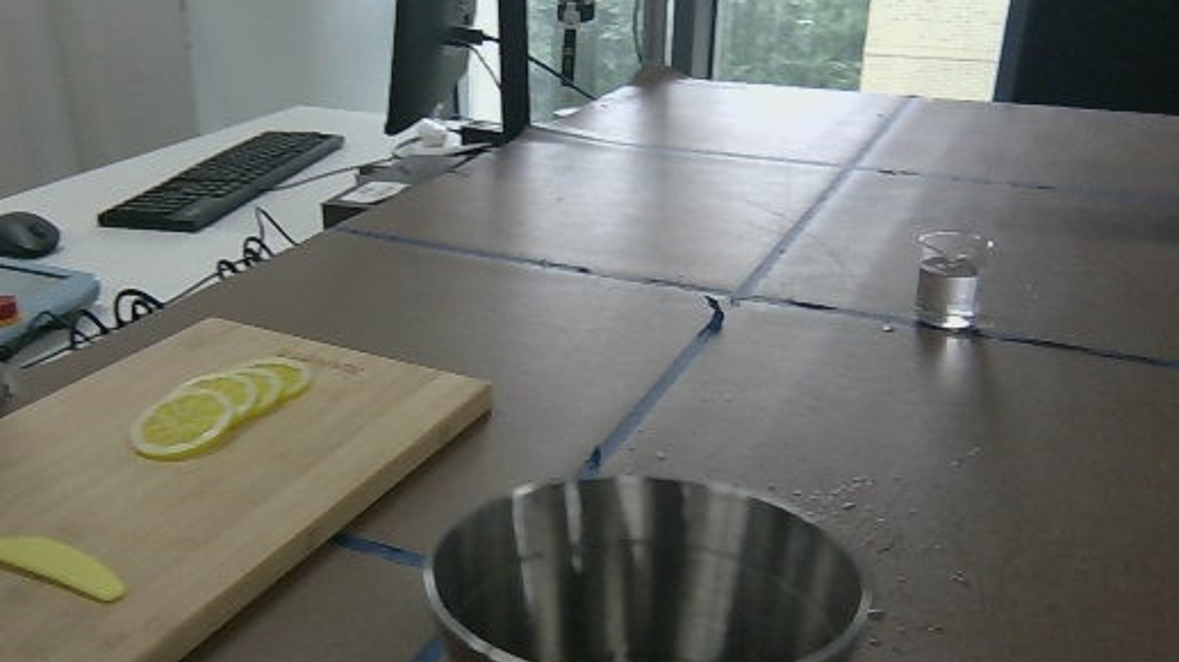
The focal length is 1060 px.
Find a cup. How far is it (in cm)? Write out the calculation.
Position in the image: (952, 255)
Endpoints: (919, 278), (978, 280)
Span in the image = sqrt((978 - 919)^2 + (280 - 278)^2) = 59 px
Real span: about 4.3 cm
Distance = focal length * real span / span in the image = 1060 * 4.3 / 59 = 77.3 cm
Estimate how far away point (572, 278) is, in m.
0.901
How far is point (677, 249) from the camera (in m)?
0.967
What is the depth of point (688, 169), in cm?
122.2
